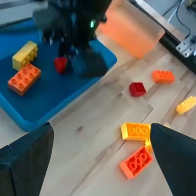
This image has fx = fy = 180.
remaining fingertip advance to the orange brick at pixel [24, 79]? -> About 23.4 cm.
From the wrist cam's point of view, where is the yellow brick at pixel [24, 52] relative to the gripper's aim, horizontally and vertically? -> Left by 13.9 cm; up by 2.3 cm.
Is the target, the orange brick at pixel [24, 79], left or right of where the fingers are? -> Left.
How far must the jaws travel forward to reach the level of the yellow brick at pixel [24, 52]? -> About 27.4 cm.
